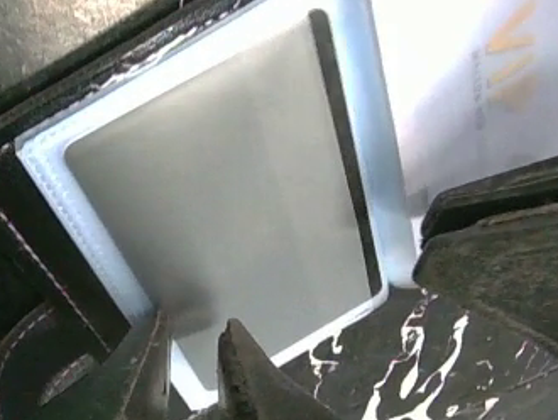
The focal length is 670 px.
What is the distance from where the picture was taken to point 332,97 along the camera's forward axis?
0.140 meters

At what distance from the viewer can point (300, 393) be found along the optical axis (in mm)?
99

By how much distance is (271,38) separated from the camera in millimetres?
126

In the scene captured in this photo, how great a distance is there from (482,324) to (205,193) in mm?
145

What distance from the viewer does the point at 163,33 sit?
117 millimetres

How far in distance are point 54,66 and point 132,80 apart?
14 millimetres

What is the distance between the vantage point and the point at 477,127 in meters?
0.166

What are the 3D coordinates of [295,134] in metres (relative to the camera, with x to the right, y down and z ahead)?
(0.003, -0.015, 0.139)

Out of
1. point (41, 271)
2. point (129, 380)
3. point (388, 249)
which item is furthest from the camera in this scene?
point (388, 249)

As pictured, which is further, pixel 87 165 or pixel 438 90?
pixel 438 90

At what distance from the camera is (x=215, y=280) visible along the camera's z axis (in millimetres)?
147

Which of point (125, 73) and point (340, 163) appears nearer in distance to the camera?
point (125, 73)

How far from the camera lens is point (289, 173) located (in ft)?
0.469

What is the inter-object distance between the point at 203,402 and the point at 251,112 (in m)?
0.082

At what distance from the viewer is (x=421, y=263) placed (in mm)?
144

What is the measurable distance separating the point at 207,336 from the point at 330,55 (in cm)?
6.9

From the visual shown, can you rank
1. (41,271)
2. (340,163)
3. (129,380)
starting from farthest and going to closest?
(340,163) > (41,271) > (129,380)

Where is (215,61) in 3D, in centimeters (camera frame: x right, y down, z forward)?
(-1.2, -2.7, 12.3)

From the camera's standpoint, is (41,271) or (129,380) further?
(41,271)

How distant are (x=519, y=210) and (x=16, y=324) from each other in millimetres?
110

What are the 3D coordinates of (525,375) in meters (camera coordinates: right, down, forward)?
(0.102, 0.069, 0.286)

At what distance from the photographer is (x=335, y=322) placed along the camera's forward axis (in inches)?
7.10

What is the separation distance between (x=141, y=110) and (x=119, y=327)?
0.051 m
